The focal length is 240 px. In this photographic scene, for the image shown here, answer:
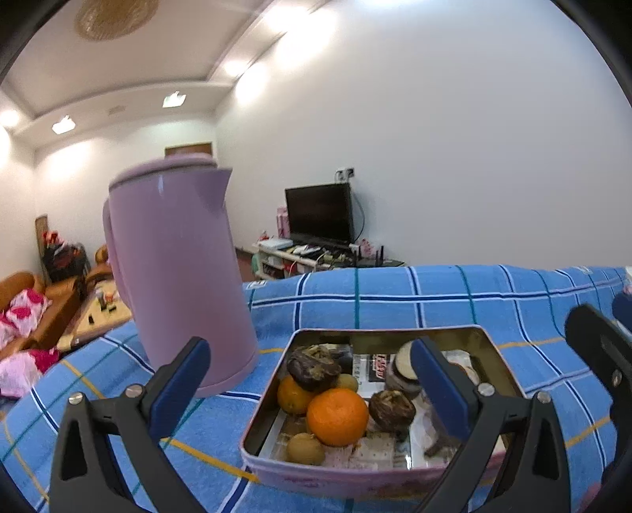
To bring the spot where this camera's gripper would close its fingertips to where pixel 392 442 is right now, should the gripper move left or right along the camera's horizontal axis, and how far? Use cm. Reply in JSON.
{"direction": "right", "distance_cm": 6.5}

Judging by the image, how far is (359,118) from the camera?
58.20 inches

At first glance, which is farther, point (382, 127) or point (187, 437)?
point (382, 127)

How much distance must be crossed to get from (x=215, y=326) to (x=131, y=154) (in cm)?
438.0

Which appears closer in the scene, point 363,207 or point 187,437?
point 187,437

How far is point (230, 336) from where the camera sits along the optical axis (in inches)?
8.81

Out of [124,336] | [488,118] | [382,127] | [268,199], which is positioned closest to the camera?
[124,336]

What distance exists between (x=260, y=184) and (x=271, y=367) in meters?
2.87

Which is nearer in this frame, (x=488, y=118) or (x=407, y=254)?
(x=488, y=118)

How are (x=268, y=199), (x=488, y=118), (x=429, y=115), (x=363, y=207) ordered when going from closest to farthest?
(x=488, y=118) → (x=429, y=115) → (x=363, y=207) → (x=268, y=199)

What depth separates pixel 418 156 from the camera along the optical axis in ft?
4.10

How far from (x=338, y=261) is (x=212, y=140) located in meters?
3.71

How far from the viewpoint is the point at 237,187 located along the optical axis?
3366 millimetres

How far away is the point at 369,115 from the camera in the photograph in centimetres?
140.3

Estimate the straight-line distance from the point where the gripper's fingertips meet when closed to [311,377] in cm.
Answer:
5.5

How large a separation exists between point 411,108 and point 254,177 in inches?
86.13

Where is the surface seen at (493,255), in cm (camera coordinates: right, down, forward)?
(100.7, -8.2, 104.6)

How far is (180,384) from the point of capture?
7.5 cm

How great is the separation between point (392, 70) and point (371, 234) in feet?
4.02

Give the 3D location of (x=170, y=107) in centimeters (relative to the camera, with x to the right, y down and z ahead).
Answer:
(-235.5, -274.9, 290.3)

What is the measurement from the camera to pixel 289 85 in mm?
1912

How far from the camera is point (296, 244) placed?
84.67 inches

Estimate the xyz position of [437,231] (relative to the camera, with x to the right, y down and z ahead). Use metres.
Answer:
(0.773, -0.235, 1.301)

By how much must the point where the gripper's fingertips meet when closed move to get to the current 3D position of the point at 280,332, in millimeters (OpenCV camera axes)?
(-38, 47, 177)

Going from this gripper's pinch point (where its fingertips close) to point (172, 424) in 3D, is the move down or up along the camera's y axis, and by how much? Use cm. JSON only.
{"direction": "down", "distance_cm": 2.1}

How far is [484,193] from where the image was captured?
99.9cm

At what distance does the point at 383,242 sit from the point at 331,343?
1.53m
